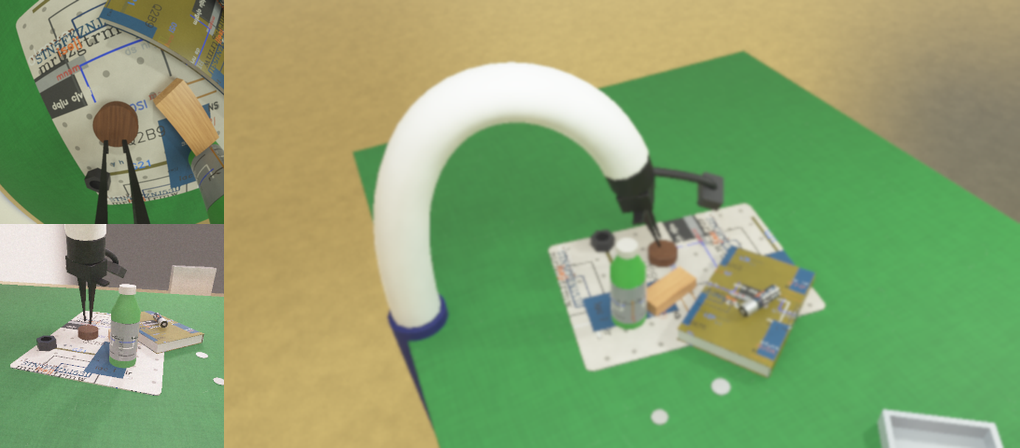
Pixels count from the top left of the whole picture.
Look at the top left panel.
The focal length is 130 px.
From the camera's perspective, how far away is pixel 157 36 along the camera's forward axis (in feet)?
0.337

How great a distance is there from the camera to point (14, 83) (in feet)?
0.574

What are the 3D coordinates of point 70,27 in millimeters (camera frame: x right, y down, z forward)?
(-50, -104, 133)

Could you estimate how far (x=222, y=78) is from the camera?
0.102 m

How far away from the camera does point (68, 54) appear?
0.476 feet

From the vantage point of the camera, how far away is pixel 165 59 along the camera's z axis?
0.429 ft

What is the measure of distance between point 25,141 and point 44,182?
0.119 metres

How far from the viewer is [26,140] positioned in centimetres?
21.3

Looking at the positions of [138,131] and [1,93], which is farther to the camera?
[1,93]

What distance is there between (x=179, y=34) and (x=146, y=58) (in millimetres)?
46

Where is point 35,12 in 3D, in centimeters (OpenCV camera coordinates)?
(-10.8, -14.6, 12.7)

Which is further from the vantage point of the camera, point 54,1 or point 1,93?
point 1,93

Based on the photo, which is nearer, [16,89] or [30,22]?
[30,22]

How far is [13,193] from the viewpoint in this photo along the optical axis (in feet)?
1.188

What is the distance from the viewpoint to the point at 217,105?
135 mm

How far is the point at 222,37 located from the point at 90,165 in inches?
9.92

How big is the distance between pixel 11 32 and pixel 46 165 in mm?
260
